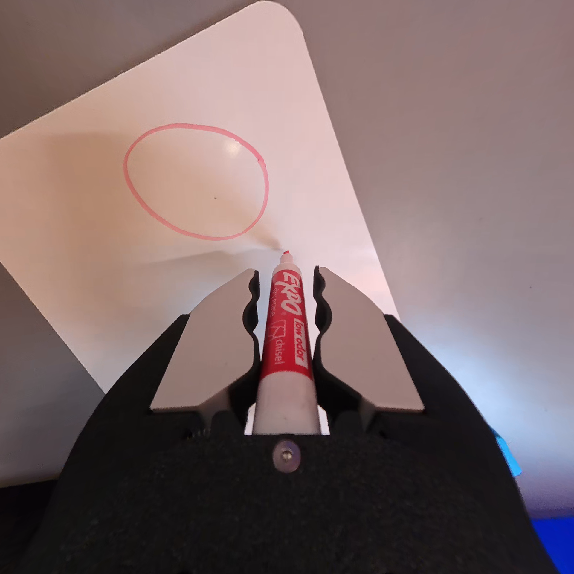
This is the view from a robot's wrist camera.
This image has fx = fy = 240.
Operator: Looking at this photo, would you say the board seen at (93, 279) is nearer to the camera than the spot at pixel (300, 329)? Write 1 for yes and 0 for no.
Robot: 0
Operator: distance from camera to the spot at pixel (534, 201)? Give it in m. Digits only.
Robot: 0.167
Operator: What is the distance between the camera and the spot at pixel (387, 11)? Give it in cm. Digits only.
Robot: 13.5
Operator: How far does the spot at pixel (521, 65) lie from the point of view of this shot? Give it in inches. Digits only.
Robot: 5.7
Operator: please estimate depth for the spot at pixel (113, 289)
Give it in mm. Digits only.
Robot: 168
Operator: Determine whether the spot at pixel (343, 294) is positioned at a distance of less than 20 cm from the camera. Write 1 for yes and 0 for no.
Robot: 1
